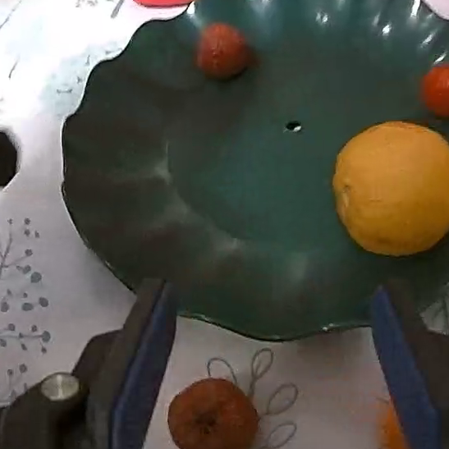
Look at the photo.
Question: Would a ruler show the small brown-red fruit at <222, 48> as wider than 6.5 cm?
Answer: no

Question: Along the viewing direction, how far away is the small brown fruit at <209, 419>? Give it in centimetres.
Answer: Estimated at 15.0 cm.

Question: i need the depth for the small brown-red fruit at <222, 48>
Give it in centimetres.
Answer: It's roughly 28.0 cm from the lens.

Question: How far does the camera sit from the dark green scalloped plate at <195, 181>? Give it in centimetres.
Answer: The dark green scalloped plate at <195, 181> sits about 24.4 cm away.

